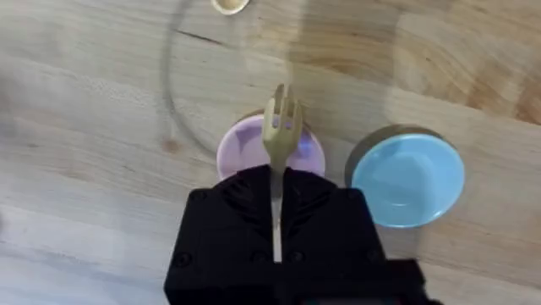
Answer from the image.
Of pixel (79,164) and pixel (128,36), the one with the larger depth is pixel (79,164).
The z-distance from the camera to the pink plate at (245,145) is 23 centimetres.
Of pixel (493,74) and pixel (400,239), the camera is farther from pixel (400,239).
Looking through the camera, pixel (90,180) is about 26 centimetres away.
